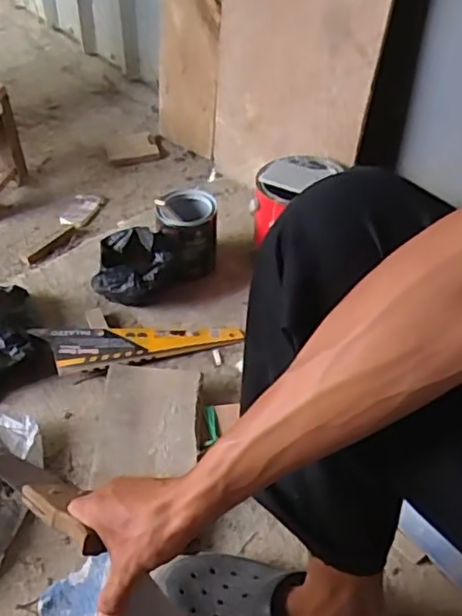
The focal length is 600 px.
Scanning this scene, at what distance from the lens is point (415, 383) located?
0.36 m

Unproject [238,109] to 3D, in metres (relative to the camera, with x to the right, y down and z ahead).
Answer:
(0.008, -0.394, 1.296)

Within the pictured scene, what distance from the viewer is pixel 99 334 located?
38.37 inches

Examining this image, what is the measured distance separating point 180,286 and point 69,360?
26.9 cm

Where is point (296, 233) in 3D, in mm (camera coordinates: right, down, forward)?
(40, -45, 399)

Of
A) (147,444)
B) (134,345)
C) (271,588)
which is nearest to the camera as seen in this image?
(271,588)

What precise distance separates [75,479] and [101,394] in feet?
0.48

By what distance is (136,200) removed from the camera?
1.40m

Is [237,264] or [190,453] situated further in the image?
[237,264]

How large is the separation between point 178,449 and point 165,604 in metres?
0.23

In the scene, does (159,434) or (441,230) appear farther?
(159,434)

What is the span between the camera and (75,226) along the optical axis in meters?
1.29

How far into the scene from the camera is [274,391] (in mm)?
396

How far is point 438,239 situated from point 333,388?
3.89 inches

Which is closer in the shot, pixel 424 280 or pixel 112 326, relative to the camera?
pixel 424 280

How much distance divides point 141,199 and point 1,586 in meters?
0.93

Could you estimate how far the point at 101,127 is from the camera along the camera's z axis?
5.404 feet

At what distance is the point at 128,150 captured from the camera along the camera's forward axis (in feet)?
5.29

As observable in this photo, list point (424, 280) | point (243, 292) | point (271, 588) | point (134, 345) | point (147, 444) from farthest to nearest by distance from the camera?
point (243, 292), point (134, 345), point (147, 444), point (271, 588), point (424, 280)

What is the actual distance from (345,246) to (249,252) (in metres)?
0.79

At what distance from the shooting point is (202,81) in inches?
58.03

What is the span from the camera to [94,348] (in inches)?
37.23

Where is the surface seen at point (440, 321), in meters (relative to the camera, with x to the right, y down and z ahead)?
(0.111, 0.009, 0.343)
